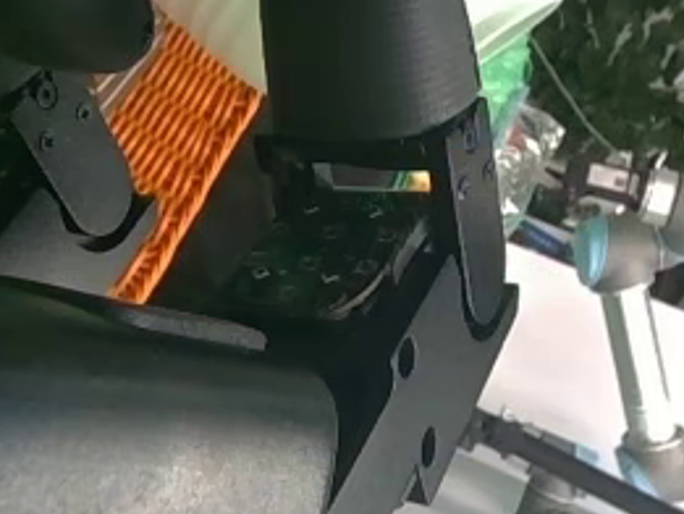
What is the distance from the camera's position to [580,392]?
201.1 cm

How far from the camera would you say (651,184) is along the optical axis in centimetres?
129.2

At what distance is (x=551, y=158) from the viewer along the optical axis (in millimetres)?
1240

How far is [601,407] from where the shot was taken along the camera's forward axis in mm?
1999

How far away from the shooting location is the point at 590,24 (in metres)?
4.10

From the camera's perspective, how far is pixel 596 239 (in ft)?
5.22

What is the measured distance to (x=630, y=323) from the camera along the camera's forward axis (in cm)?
170.8

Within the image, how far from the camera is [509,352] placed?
2.04 meters

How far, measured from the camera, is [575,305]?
2079 mm
